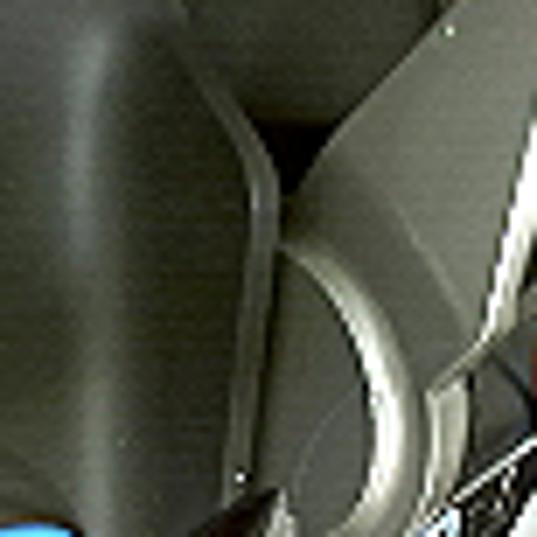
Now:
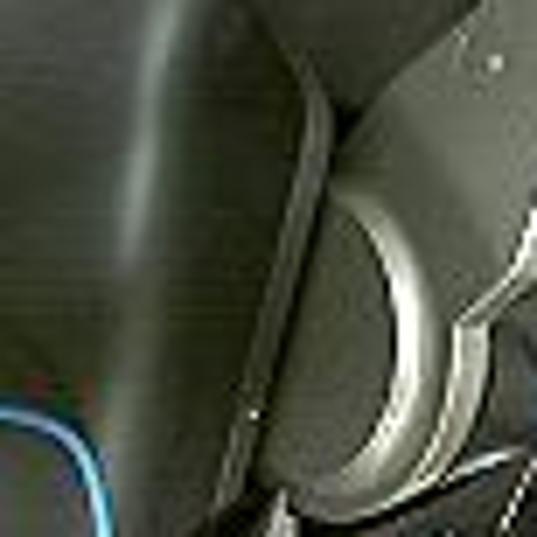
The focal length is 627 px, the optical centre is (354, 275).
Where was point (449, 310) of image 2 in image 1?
[421, 378]
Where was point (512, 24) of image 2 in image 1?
[459, 62]
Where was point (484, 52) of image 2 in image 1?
[432, 100]
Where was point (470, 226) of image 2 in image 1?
[435, 286]
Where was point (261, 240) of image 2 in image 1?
[221, 314]
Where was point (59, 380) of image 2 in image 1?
[35, 480]
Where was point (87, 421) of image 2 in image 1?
[72, 510]
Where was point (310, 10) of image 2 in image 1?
[244, 28]
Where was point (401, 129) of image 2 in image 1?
[352, 182]
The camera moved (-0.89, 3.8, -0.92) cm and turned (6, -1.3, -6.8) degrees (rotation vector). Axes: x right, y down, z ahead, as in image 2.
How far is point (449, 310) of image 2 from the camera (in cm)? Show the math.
Same point in image 1: (421, 378)
Lens distortion: small
With the camera's turn undone = (421, 378) rotated by (-6, 1.3, 6.8) degrees = (420, 455)
Parallax in y = 455 − 310 = 145 px
Pixels from centre = 455 − 275 = 180 px
Depth = (focal length × move down − pixels from centre × move ahead) ÷ parallax = (627 × 3.8 − 180 × (-0.92)) ÷ 145 = (2382.6 − (-165.6)) ÷ 145 = 2548.2 ÷ 145 = 17.6 cm
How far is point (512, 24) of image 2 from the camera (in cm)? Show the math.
Same point in image 1: (459, 62)
Lens distortion: small
With the camera's turn undone = (459, 62) rotated by (-6, 1.3, 6.8) degrees = (491, 146)
Parallax in y = 146 − 24 = 122 px
Pixels from centre = 146 − 275 = -129 px
Depth = (focal length × move down − pixels from centre × move ahead) ÷ parallax = (627 × 3.8 − (-129) × (-0.92)) ÷ 122 = (2382.6 − 118.68) ÷ 122 = 2263.92 ÷ 122 = 18.6 cm
